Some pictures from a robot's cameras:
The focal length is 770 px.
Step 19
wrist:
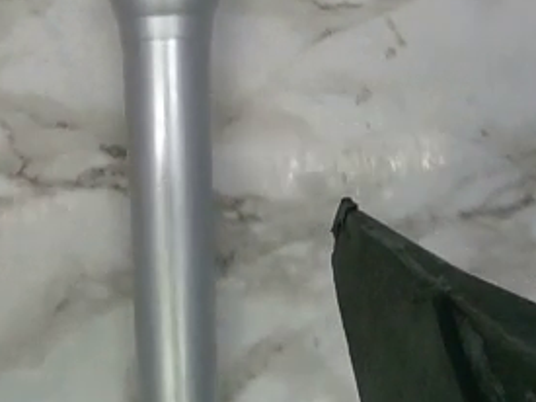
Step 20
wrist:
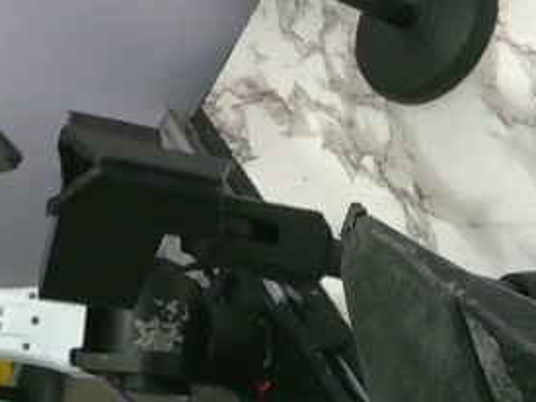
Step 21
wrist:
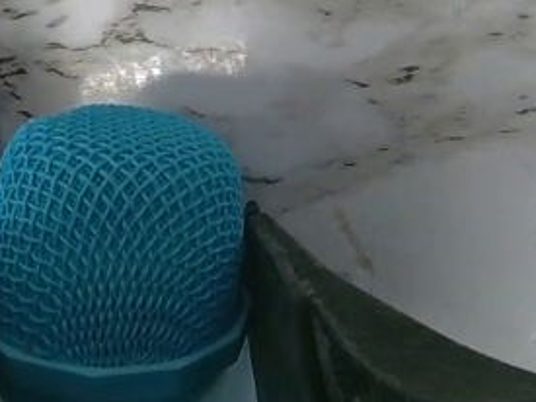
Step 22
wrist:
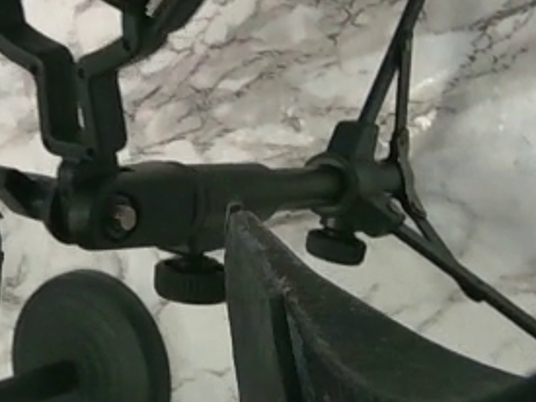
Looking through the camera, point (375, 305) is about 35 centimeters away.
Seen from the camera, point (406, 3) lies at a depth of 33 centimeters.
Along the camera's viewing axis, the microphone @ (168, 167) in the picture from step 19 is 29 centimeters out.
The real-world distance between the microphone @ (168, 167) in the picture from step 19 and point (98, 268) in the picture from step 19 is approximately 6 centimeters.
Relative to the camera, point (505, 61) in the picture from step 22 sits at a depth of 31 centimeters.
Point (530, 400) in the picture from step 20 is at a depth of 8 centimeters.
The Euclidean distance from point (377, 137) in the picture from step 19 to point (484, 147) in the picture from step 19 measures 4 centimeters.
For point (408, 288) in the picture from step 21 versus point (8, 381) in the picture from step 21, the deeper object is point (408, 288) in the picture from step 21.
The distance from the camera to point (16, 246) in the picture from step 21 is 12 centimeters.
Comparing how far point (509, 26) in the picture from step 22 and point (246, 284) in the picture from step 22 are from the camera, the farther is point (509, 26) in the picture from step 22.
